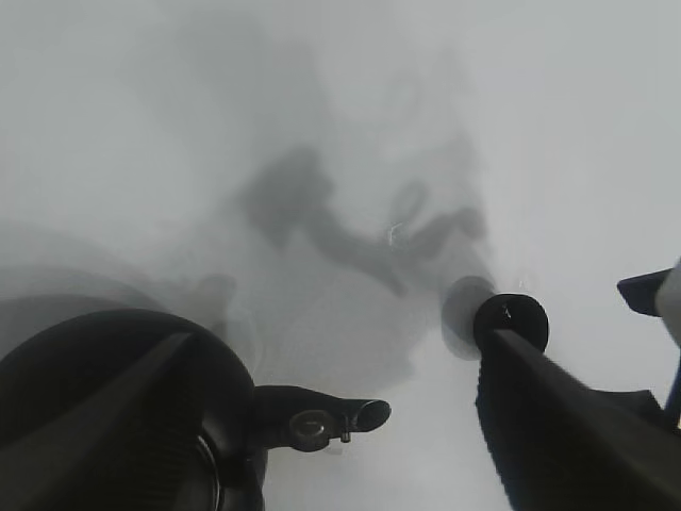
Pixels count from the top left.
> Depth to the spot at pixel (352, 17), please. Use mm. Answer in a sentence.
The spot at pixel (352, 17) lies at roughly 348 mm from the camera.
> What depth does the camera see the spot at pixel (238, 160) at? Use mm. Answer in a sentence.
The spot at pixel (238, 160) lies at roughly 320 mm from the camera.
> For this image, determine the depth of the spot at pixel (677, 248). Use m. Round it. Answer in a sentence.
Along the camera's viewing axis, the spot at pixel (677, 248) is 0.46 m out.
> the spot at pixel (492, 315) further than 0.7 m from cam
No
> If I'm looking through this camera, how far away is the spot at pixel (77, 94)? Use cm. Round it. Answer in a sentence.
From the lens, the spot at pixel (77, 94) is about 29 cm away.
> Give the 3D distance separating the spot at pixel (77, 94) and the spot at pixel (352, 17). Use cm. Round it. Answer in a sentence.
The real-world distance between the spot at pixel (77, 94) and the spot at pixel (352, 17) is approximately 18 cm.
